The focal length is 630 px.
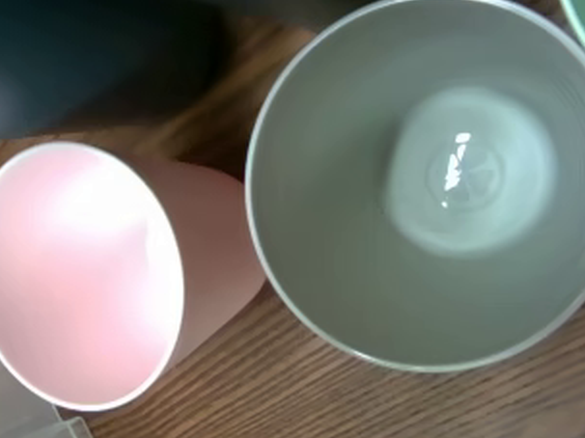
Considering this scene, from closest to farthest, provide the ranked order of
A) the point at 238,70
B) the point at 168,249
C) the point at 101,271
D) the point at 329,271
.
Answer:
the point at 329,271, the point at 168,249, the point at 101,271, the point at 238,70

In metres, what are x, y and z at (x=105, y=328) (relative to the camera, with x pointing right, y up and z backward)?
(-0.061, -0.036, -0.198)

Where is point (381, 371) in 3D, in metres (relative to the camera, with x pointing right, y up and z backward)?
(0.031, -0.054, -0.223)

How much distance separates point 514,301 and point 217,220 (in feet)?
0.271

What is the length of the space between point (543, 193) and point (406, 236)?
43 mm

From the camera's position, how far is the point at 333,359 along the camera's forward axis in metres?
0.229

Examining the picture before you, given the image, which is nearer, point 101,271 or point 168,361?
point 168,361

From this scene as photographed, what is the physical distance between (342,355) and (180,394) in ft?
0.244

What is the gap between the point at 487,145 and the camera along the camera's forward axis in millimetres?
203

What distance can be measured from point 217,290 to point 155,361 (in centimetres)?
2.9

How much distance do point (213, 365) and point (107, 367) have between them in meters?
0.073

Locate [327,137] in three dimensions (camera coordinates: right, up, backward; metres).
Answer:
(0.009, 0.021, -0.172)

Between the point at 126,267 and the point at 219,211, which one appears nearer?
the point at 219,211

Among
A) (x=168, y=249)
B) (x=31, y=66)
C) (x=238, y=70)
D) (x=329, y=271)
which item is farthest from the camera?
(x=238, y=70)

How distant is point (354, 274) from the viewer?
0.566 feet

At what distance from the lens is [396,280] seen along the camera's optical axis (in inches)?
7.37

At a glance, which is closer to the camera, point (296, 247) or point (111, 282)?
point (296, 247)

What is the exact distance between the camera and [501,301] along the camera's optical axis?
16.0 cm

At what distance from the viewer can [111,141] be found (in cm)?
25.6

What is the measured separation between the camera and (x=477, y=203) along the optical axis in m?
0.205

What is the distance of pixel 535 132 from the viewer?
19.6cm

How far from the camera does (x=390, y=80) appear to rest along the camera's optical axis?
7.01 inches

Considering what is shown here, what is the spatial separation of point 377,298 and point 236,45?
113mm
